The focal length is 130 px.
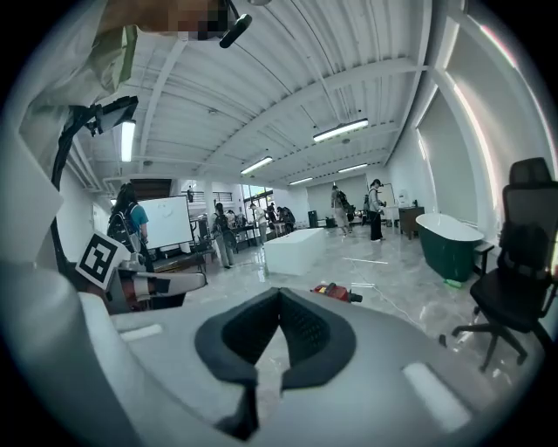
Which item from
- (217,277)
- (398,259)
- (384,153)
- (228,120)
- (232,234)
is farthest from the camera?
(384,153)

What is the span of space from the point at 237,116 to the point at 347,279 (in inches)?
129.31

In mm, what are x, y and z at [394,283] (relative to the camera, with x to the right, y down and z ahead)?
(1420, 752, 1229)

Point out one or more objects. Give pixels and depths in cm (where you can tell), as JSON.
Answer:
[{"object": "white block", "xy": [297, 250], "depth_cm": 204.1}, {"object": "vacuum", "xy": [337, 293], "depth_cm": 77.5}, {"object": "green tub", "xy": [449, 244]}]

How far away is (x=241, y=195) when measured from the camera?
499.1 cm

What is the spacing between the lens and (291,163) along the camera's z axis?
446.9cm

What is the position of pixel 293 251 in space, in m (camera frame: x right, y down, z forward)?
(0.221, 0.476, 2.088)

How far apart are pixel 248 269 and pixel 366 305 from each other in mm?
2292

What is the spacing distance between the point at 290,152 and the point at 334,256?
3.218 metres

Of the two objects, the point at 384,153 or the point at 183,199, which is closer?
the point at 183,199

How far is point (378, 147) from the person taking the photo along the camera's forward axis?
3.584 metres

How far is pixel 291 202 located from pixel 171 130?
4100 millimetres

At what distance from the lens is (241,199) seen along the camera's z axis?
4996 mm

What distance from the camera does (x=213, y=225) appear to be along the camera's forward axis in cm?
295.4

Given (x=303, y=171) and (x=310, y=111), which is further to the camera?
(x=303, y=171)

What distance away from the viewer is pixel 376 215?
2963 mm

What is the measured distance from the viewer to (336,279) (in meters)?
1.721

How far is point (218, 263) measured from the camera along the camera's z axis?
3.415 metres
